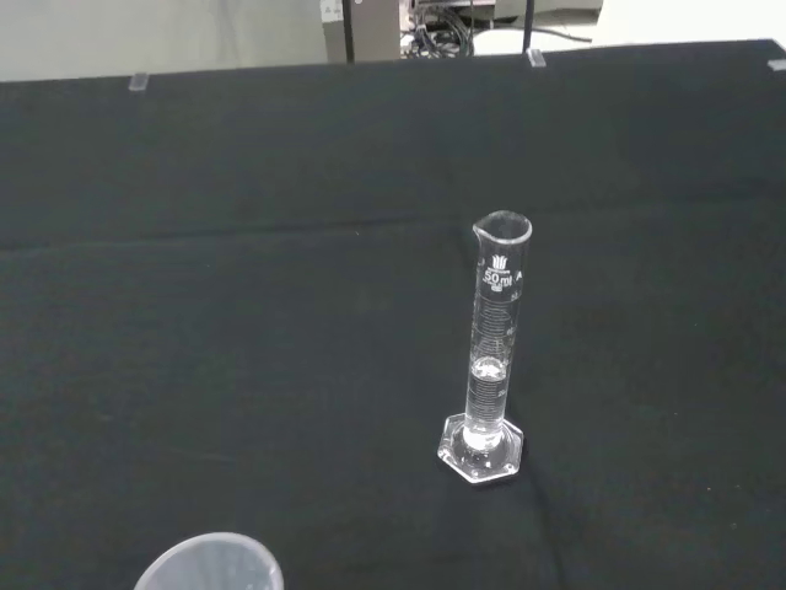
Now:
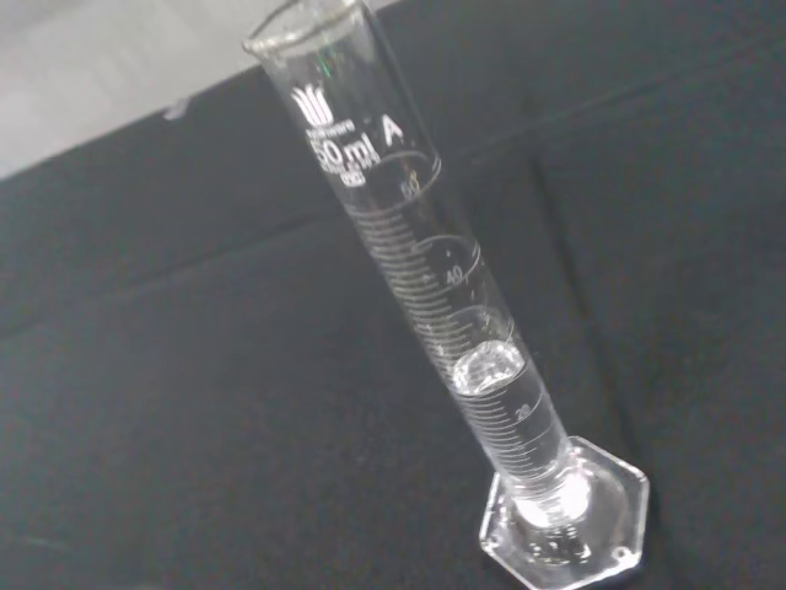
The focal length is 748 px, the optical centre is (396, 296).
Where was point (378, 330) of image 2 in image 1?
[361, 322]
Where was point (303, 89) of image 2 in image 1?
[499, 256]
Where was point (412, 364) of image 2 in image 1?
[387, 349]
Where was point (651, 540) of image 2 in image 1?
[522, 463]
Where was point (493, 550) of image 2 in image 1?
[442, 455]
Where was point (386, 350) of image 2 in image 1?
[368, 337]
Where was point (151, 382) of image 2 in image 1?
[181, 320]
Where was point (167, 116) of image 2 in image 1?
[131, 81]
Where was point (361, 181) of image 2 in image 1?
[499, 290]
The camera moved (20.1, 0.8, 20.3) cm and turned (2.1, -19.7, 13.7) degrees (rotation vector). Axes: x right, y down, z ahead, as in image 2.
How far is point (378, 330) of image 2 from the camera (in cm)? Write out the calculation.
Match in image 1: (361, 322)
Lens distortion: small
With the camera's turn undone = (361, 322) rotated by (-2.1, 19.7, -13.7) degrees = (634, 327)
Disparity in x = 634 - 378 = 256 px
Pixels from centre = 634 - 396 = 238 px
Depth = (focal length * move right - pixels from centre * move ahead) / disparity = (748 * 20.1 - 238 * 20.3) / 256 = (15034.8 - 4831.4) / 256 = 10203.4 / 256 = 39.9 cm
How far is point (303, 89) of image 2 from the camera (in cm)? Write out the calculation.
Match in image 1: (499, 256)
Lens distortion: small
With the camera's turn undone = (499, 256) rotated by (-2.1, 19.7, -13.7) degrees = (772, 221)
Disparity in x = 772 - 303 = 469 px
Pixels from centre = 772 - 396 = 376 px
Depth = (focal length * move right - pixels from centre * move ahead) / disparity = (748 * 20.1 - 376 * 20.3) / 469 = (15034.8 - 7632.8) / 469 = 7402 / 469 = 15.8 cm
